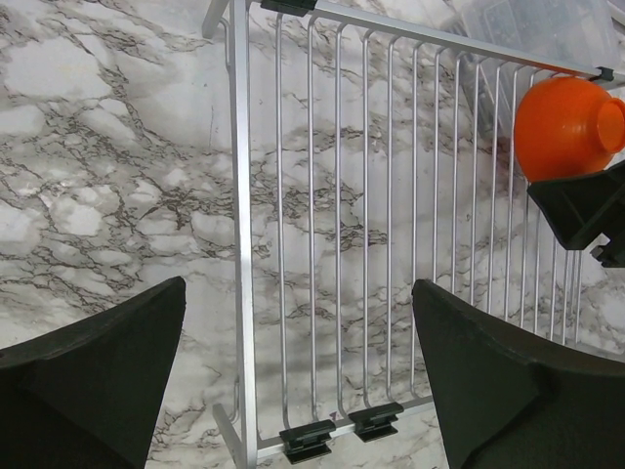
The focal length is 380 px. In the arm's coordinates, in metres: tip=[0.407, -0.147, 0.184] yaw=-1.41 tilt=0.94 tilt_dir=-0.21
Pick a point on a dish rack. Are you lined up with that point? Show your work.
Dish rack: at (456, 200)
Spot straight below the gripper: (246, 270)
Gap right in the picture ≈ 0.250 m
Gap up in the picture ≈ 0.052 m
Picture right, in the arm's axes = (cos(yaw), sin(yaw)) = (cos(-1.41), sin(-1.41)) = (0.160, -0.987)
Picture up, in the arm's axes = (-sin(yaw), cos(yaw)) = (0.987, 0.160)
Move = gap right × picture right + gap up × picture up = 0.250 × (0.160, -0.987) + 0.052 × (0.987, 0.160) = (0.091, -0.238) m
New position = tip + move = (0.407, -0.147) + (0.091, -0.238) = (0.498, -0.385) m
Distance to move = √(0.091² + (-0.238)²) = 0.255 m
Lined up (within 0.02 m)? 0.255 ≥ 0.02, so no
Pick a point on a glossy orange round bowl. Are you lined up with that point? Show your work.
Glossy orange round bowl: at (569, 127)
Spot straight below the gripper: (246, 270)
Gap right in the picture ≈ 0.286 m
Gap up in the picture ≈ 0.111 m
Picture right, in the arm's axes = (cos(yaw), sin(yaw)) = (cos(-1.41), sin(-1.41)) = (0.160, -0.987)
Picture up, in the arm's axes = (-sin(yaw), cos(yaw)) = (0.987, 0.160)
Move = gap right × picture right + gap up × picture up = 0.286 × (0.160, -0.987) + 0.111 × (0.987, 0.160) = (0.155, -0.265) m
New position = tip + move = (0.407, -0.147) + (0.155, -0.265) = (0.562, -0.412) m
Distance to move = √(0.155² + (-0.265)²) = 0.307 m
Lined up (within 0.02 m)? 0.307 ≥ 0.02, so no
